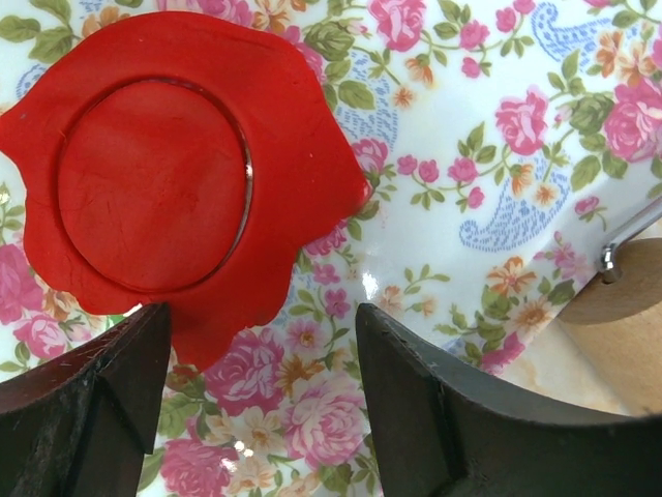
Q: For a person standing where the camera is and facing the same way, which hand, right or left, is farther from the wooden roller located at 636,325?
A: left
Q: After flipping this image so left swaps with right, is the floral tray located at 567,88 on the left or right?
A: left
